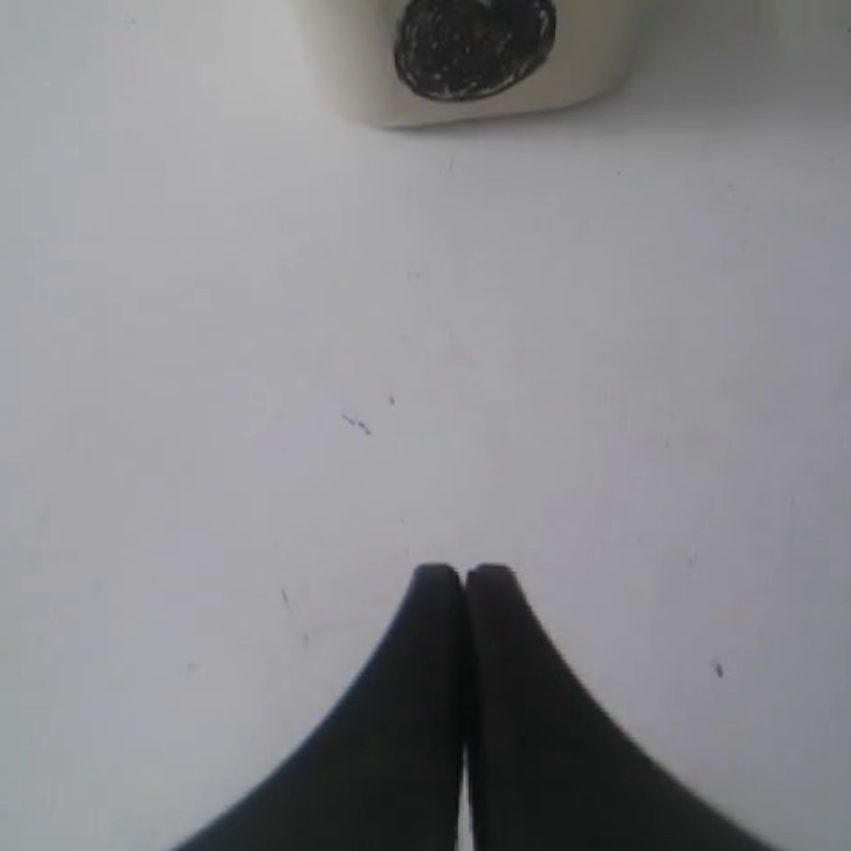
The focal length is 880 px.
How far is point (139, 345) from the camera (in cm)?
35.2
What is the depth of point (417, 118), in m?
0.414
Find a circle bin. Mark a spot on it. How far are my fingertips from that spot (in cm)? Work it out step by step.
Where the fingertips would meet: pixel (463, 629), depth ≈ 12.0 cm
Circle bin: pixel (395, 62), depth ≈ 38.2 cm
Forward = object depth − fingertip depth = 38.2 − 12.0 = 26.2 cm
Right of the fingertips ≈ -2.5 cm
Down from the fingertips ≈ -17.4 cm
Total distance = √(forward² + right² + down²) = √(26.2² + (-2.5)² + (-17.4)²) = 31.6 cm
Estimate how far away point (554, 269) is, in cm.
37.3
